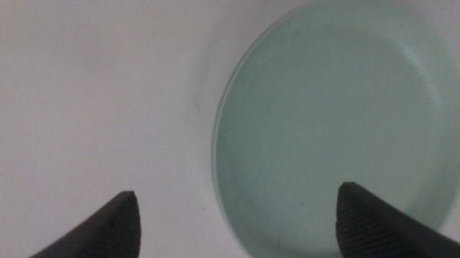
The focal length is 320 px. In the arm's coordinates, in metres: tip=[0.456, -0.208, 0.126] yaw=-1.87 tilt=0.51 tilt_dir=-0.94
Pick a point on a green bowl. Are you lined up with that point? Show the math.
Green bowl: pixel (338, 122)
Going straight down, the gripper lands at: (195, 180)
Offset right in the picture ≈ 0.102 m
Offset up in the picture ≈ 0.032 m
Picture right, in the arm's axes = (cos(yaw), sin(yaw)) = (cos(-1.87), sin(-1.87)) = (-0.295, -0.956)
Picture up, in the arm's axes = (-sin(yaw), cos(yaw)) = (0.956, -0.295)
Move = offset right × picture right + offset up × picture up = 0.102 × (-0.295, -0.956) + 0.032 × (0.956, -0.295) = (0.001, -0.107) m
Goal = tip + move = (0.456, -0.208) + (0.001, -0.107) = (0.457, -0.315) m
Length of the move = √(0.001² + (-0.107)²) = 0.107 m
Lined up (within 0.02 m)? 0.107 ≥ 0.02, so no
